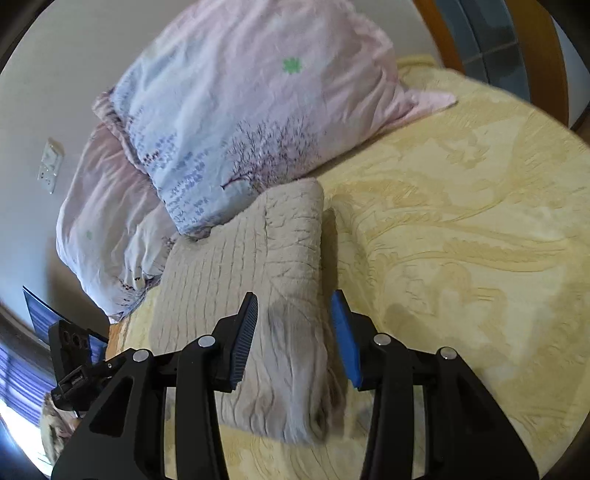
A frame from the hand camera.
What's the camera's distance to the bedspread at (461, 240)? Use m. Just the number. 0.132
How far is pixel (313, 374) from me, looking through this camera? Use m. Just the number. 0.113
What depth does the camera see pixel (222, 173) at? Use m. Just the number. 0.279
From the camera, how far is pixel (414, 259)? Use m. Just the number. 0.150
